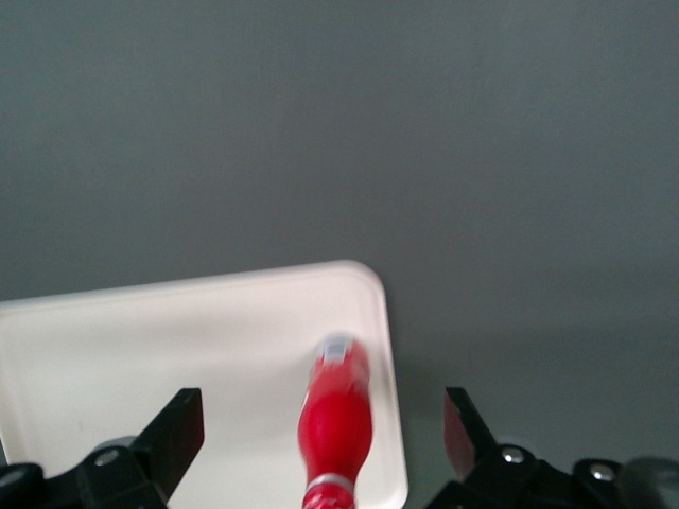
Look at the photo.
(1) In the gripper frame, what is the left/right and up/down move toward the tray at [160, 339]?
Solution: left 16.3 centimetres, down 5.4 centimetres
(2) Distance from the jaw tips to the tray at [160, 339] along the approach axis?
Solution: 21.9 centimetres
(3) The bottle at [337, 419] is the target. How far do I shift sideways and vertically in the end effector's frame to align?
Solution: right 0.5 centimetres, down 6.2 centimetres
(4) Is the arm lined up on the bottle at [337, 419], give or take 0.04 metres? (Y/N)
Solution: N
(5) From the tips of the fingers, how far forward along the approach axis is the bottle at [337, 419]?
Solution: 9.3 centimetres
